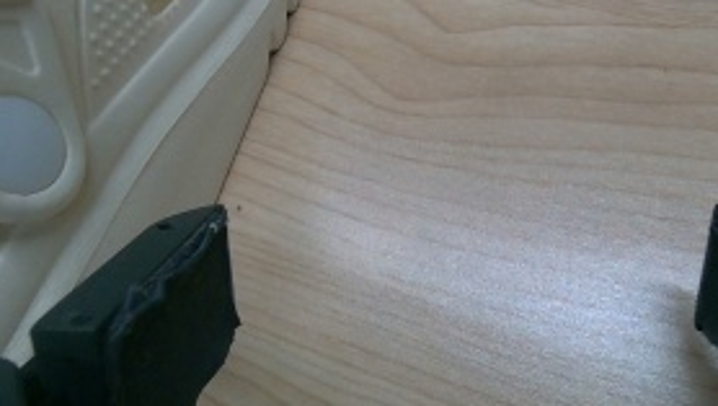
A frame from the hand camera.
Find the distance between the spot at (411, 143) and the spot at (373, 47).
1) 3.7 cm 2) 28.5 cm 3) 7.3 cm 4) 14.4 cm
1) 3.7 cm
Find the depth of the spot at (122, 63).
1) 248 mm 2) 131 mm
2) 131 mm
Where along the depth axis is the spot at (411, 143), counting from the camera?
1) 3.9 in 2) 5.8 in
2) 5.8 in
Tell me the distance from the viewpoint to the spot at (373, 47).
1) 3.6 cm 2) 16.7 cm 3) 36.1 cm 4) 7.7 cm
2) 16.7 cm
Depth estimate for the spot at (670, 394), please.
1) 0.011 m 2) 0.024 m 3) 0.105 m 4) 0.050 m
3) 0.105 m
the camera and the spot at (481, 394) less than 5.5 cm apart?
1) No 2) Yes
1) No
